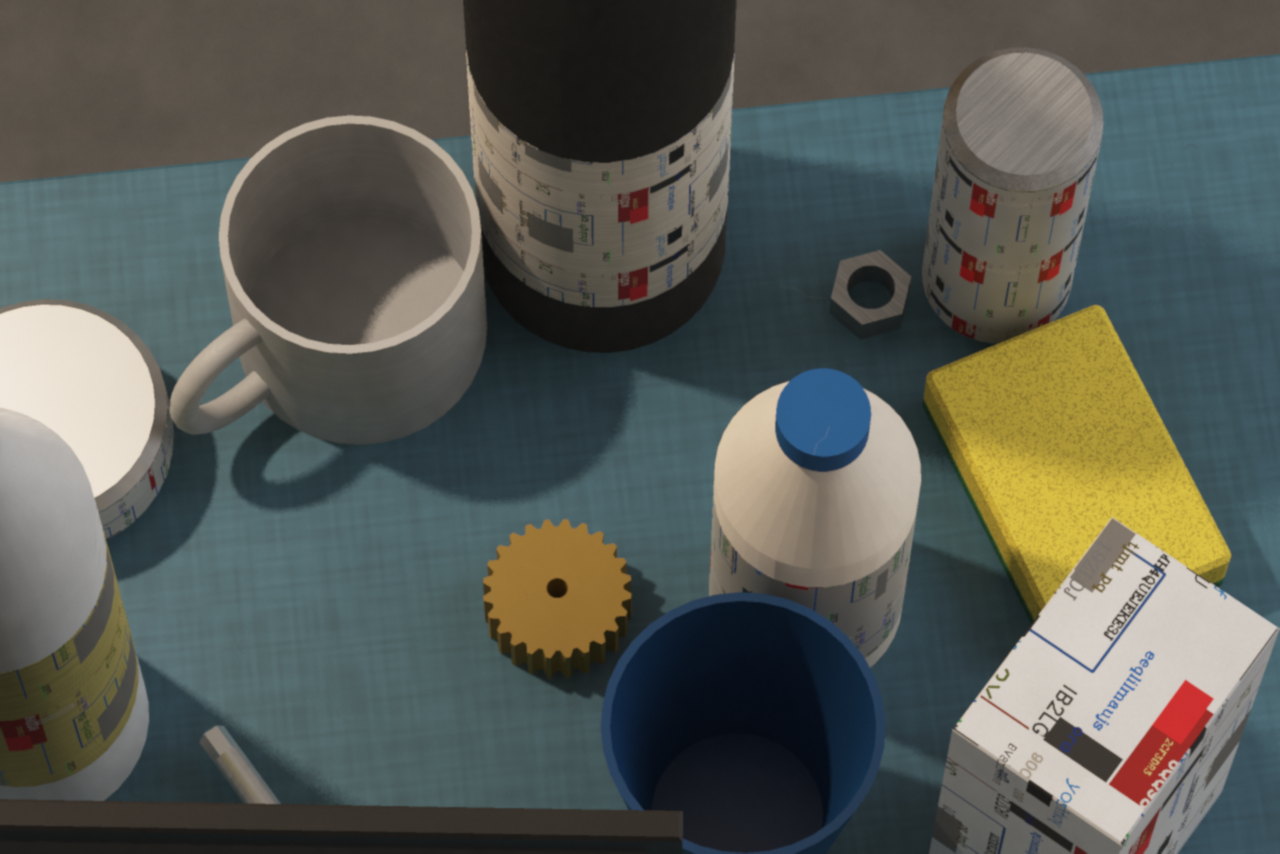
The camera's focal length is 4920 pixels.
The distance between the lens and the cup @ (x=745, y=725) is 1.67 m.
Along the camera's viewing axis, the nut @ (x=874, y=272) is 1.74 m out.
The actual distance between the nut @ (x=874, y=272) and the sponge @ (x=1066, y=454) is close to 0.10 m.
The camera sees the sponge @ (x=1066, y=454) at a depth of 1.70 m.
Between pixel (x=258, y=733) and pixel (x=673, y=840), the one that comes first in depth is pixel (x=673, y=840).
